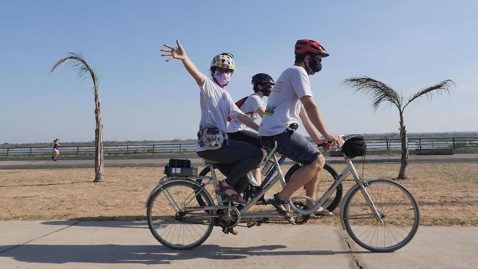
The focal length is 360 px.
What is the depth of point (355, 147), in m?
3.56
